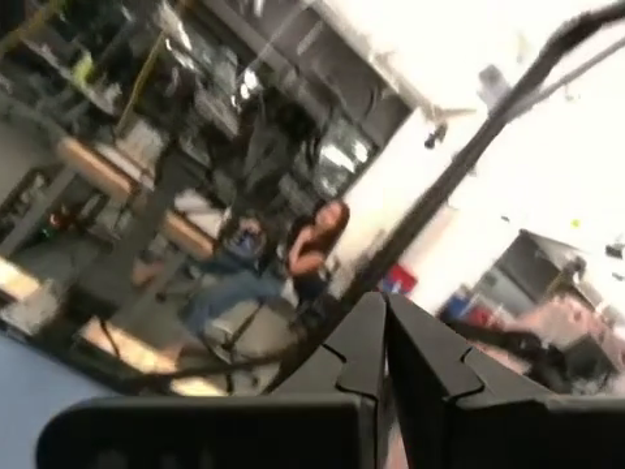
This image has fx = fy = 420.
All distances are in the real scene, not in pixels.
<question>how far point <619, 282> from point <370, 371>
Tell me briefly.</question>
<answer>Straight-line distance, point <619, 282> to point <370, 371>: 3.71 m.</answer>
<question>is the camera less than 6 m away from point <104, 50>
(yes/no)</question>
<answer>Yes</answer>
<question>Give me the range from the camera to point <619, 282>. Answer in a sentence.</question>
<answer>The distance between the lens and point <619, 282> is 2.97 m.</answer>
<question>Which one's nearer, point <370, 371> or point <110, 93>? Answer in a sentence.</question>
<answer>Checking point <370, 371> against point <110, 93>, the one with less depth is point <370, 371>.</answer>
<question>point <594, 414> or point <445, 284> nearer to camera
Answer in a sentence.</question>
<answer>Looking at point <594, 414> and point <445, 284>, what sits nearer the lens is point <594, 414>.</answer>
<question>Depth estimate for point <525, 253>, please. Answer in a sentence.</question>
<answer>The scene depth at point <525, 253> is 3.26 m.</answer>
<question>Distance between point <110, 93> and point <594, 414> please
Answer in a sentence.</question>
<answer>Between point <110, 93> and point <594, 414>, the distance is 3.31 m.</answer>
